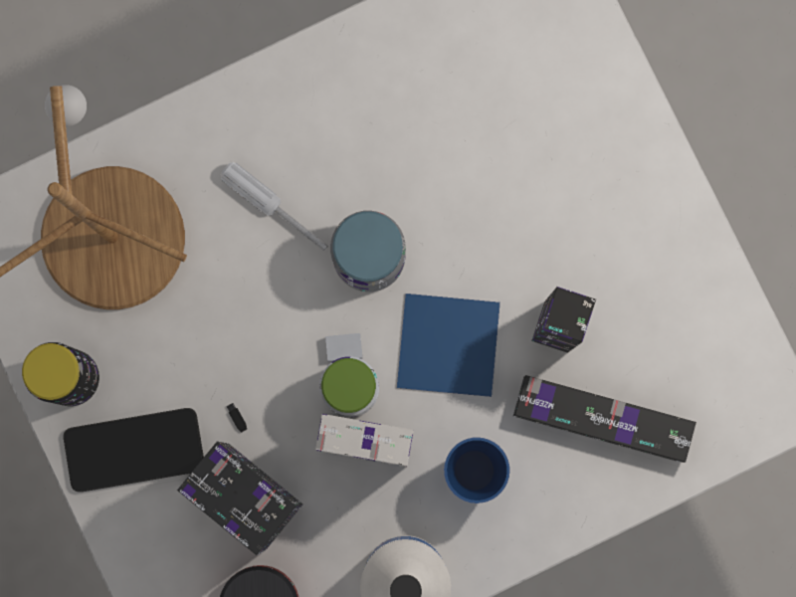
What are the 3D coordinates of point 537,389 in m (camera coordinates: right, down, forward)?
(0.148, 0.097, 2.369)

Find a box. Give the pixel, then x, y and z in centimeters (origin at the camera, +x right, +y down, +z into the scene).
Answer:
(604, 419), at (21.9, 12.8, 236.7)

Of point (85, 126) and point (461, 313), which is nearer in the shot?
point (461, 313)

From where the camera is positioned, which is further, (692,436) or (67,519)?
(67,519)

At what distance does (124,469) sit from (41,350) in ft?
0.653

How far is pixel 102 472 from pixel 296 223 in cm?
33.8

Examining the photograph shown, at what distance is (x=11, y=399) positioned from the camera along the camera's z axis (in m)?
3.060

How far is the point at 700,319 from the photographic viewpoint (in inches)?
95.05

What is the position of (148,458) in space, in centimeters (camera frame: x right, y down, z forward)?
(-26.7, 17.1, 239.5)

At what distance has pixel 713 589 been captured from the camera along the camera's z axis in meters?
3.039

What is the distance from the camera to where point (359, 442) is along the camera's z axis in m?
2.235

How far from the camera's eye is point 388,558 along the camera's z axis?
7.027 ft

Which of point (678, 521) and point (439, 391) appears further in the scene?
point (678, 521)

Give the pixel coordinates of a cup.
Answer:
(477, 470)

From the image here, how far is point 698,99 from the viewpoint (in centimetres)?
309.2

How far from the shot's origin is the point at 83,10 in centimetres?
310.3

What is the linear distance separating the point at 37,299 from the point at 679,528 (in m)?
1.045

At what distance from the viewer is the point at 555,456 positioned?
240.3 cm

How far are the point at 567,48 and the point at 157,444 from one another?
2.031 feet
